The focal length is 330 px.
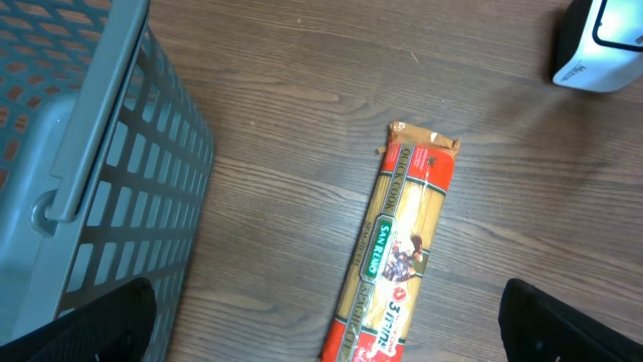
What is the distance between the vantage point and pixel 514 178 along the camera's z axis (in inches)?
16.77

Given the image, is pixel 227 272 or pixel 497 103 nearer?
pixel 227 272

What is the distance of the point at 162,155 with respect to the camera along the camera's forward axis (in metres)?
0.258

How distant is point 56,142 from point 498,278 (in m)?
0.589

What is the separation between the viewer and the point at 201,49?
459 mm

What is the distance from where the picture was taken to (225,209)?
1.378 feet

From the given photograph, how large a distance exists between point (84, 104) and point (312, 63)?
33.7 centimetres

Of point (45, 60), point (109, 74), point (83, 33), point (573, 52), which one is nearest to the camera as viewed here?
point (109, 74)

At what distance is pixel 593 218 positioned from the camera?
1.367ft

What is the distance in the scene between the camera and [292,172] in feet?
1.404

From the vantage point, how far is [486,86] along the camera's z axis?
17.64 inches

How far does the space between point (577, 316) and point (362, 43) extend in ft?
1.478

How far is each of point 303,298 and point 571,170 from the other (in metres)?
0.387

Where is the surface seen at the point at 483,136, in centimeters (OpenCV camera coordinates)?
(21.6, -6.1, 43.6)

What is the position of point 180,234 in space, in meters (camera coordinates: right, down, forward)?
(-0.148, 0.055, 0.337)

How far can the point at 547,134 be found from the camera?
43.6 cm

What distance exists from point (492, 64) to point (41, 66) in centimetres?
55.2

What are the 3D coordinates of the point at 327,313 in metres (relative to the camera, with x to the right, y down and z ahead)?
(0.005, 0.160, 0.398)

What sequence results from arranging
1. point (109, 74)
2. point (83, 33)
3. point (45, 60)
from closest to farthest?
1. point (109, 74)
2. point (83, 33)
3. point (45, 60)

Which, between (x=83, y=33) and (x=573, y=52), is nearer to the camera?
(x=83, y=33)

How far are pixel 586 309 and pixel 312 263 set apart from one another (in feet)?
1.121

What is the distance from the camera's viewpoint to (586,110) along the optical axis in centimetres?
44.2

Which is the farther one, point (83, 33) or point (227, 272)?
point (227, 272)
